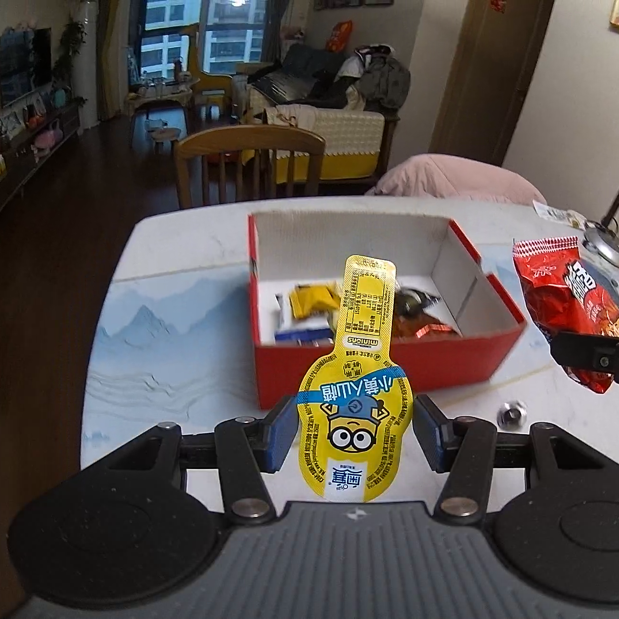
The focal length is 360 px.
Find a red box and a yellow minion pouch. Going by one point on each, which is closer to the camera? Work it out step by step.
Red box: at (439, 362), depth ≈ 34.1 cm
Yellow minion pouch: at (356, 409), depth ≈ 15.0 cm
Comparison: 15.0 < 34.1
Closer: yellow minion pouch
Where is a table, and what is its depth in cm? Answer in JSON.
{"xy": [168, 304], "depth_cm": 42.1}
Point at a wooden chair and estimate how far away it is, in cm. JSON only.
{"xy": [250, 137], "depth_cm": 89.6}
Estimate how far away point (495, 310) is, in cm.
39.6
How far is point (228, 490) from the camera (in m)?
0.063
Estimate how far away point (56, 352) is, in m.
1.075
